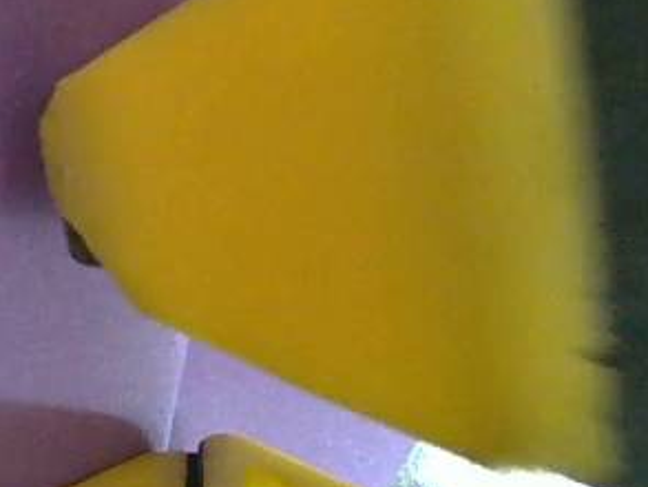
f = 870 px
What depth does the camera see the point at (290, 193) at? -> 5.0 centimetres
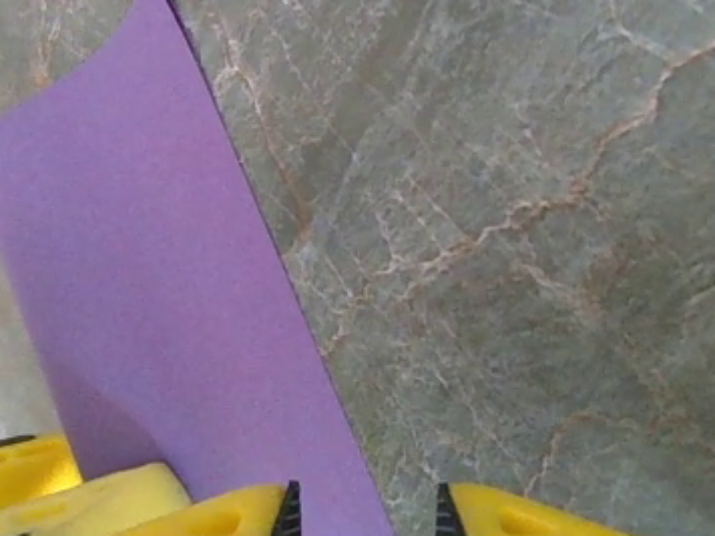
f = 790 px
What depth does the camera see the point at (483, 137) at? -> 10.4 centimetres
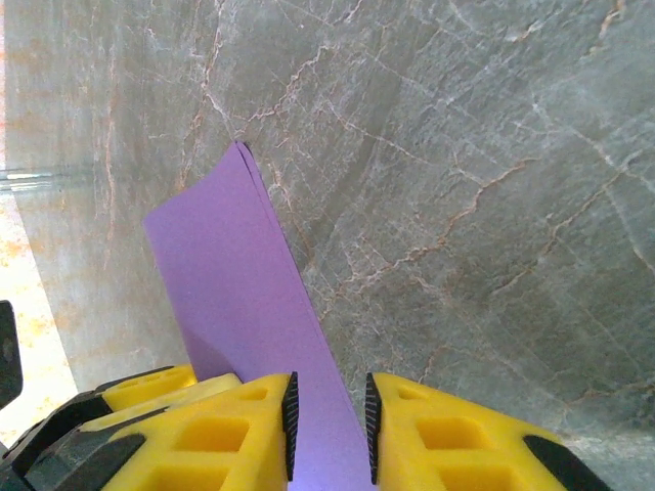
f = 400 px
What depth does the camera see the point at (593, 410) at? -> 8.9 centimetres
